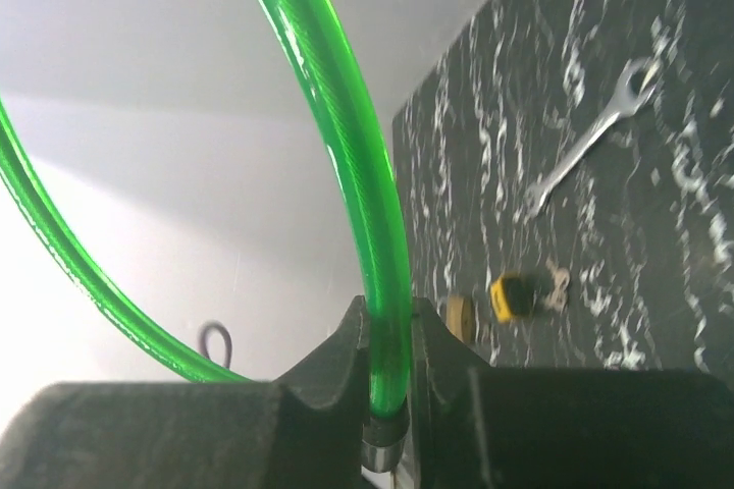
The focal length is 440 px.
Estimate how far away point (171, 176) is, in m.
0.864
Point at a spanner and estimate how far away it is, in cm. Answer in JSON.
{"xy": [627, 101], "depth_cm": 34.5}
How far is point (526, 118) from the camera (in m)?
0.481
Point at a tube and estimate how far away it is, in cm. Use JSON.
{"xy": [306, 24], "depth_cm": 9.1}
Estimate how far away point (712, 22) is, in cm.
28.3
